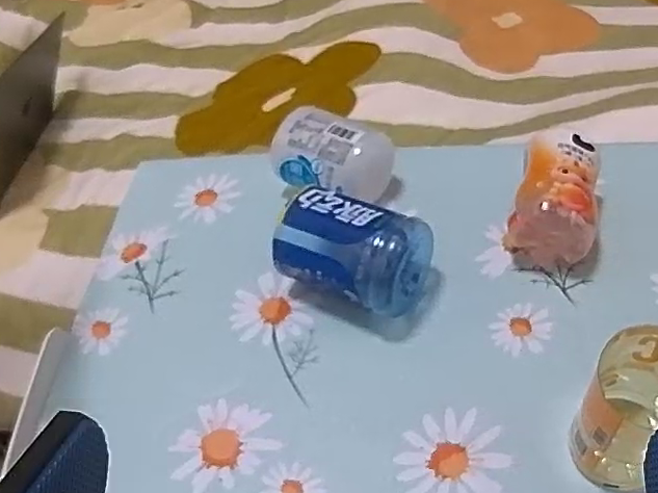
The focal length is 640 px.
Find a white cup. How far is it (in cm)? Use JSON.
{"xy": [333, 151], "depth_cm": 44.8}
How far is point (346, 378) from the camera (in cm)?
38.8
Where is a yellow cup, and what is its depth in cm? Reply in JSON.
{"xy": [637, 406], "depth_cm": 27.6}
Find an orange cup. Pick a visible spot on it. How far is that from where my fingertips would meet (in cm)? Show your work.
Where the fingertips would meet: pixel (378, 403), depth ≈ 13.1 cm
Orange cup: pixel (556, 213), depth ≈ 39.5 cm
Forward = object depth − fingertip depth = 39.5 − 13.1 = 26.4 cm
Right of the fingertips ≈ 11.2 cm
Down from the fingertips ≈ -4.9 cm
Distance = √(forward² + right² + down²) = √(26.4² + 11.2² + (-4.9)²) = 29.1 cm
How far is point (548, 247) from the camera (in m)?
0.414
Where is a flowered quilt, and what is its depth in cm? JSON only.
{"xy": [385, 15], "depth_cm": 96.9}
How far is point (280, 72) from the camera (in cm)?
94.7
